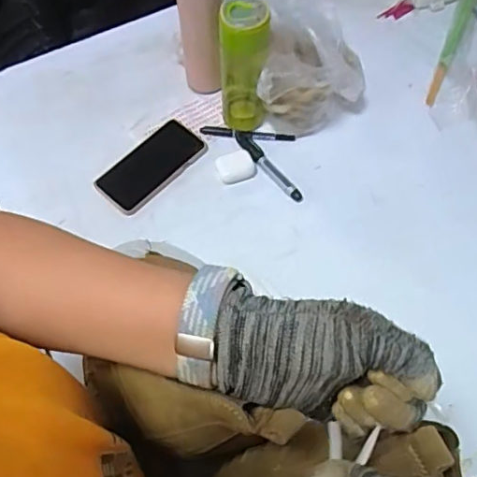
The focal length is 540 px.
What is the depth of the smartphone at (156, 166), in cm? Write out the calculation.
Edge pixels: (110, 201), (192, 131)
Physical size across the line of sight ≈ 15.9 cm
Apparent size = √((192 - 110)² + (201 - 131)²) = 108 px
Depth = focal length · physical size / apparent size = 540 · 15.9 / 108 = 79.5 cm
